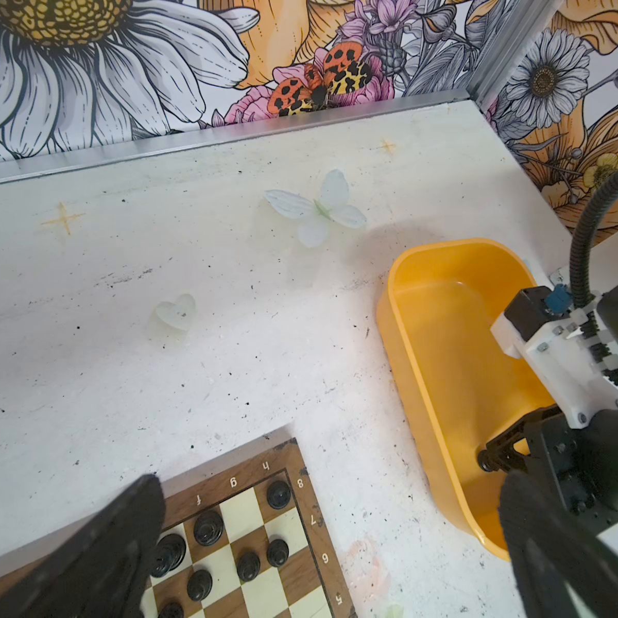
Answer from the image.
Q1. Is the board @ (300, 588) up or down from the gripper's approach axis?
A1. Down

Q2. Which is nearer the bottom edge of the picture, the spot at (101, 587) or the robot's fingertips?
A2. The spot at (101, 587)

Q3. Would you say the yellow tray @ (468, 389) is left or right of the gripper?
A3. Right

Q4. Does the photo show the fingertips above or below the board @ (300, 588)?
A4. Above

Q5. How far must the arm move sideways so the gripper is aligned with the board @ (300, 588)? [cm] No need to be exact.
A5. 2cm left

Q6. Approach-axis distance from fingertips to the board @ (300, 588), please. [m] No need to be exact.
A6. 0.07m

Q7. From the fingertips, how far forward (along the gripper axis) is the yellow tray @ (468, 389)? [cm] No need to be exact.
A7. 22cm

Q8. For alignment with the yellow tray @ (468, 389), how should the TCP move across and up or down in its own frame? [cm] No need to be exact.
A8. 14cm right, 15cm down

